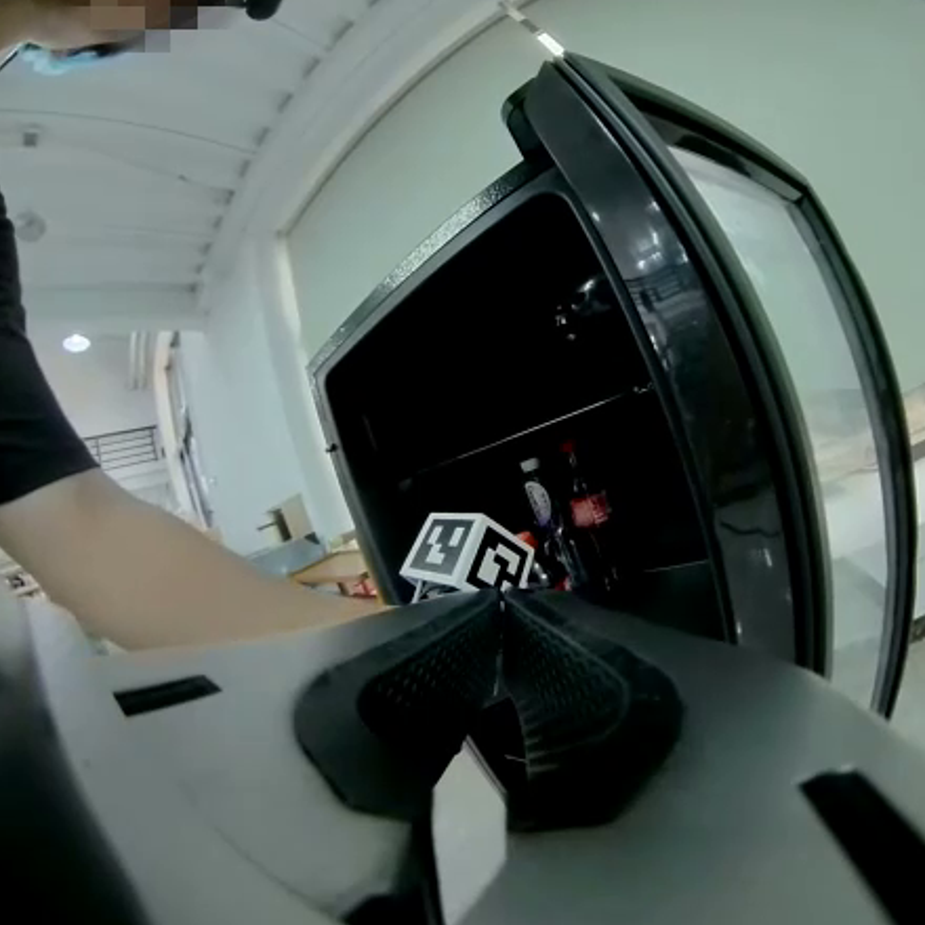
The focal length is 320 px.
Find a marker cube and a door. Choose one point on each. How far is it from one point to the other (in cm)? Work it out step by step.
Marker cube: at (467, 560), depth ≈ 23.5 cm
Door: at (789, 392), depth ≈ 9.2 cm
Gap in the image plane ≈ 17.6 cm
Depth gap = 23.5 - 9.2 = 14.3 cm
Straight-line distance = √(gap in the image plane² + depth gap²) = √(17.6² + 14.3²) = 22.7 cm
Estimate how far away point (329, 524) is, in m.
1.387
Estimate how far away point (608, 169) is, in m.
0.112
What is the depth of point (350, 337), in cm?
30.2
